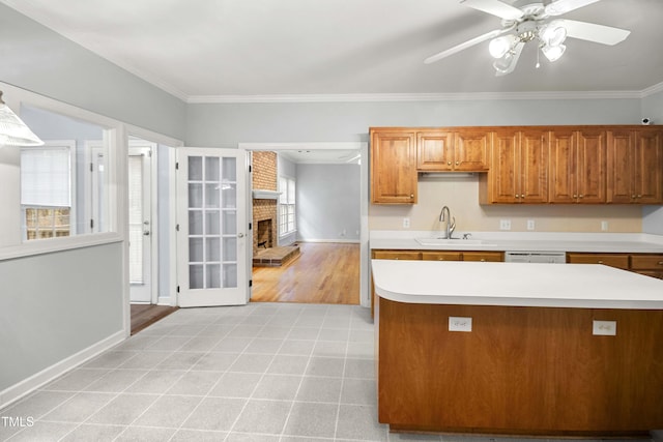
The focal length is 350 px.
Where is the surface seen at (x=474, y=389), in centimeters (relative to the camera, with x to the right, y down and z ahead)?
(75, 89, 183)

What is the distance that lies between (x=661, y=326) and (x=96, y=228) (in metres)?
4.37

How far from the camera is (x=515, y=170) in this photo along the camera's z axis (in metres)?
3.85

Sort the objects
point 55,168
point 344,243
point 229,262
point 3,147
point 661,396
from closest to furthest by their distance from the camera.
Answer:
point 661,396 < point 3,147 < point 55,168 < point 229,262 < point 344,243

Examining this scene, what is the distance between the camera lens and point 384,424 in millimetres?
2045

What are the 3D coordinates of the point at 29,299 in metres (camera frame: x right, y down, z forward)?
(-2.10, 0.55, 2.42)

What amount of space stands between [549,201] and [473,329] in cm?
275

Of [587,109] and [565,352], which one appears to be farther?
[587,109]

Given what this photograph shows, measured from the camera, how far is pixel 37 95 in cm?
246

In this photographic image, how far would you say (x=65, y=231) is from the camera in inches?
119

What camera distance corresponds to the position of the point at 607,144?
3.75 m

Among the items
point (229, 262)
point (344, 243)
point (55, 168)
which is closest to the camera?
point (55, 168)

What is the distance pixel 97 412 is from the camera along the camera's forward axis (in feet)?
7.09

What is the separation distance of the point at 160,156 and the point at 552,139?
4.58 m

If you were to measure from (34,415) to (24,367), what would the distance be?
41 cm

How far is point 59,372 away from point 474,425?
2924 mm

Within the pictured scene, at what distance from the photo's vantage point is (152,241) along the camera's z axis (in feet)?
14.2

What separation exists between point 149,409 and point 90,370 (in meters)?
0.91

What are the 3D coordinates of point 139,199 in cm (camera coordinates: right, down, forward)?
(-247, -28, 447)

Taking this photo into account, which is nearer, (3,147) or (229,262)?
(3,147)

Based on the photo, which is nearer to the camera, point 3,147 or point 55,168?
point 3,147

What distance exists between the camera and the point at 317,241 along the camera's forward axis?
35.7ft

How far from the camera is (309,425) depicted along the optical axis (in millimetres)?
2029
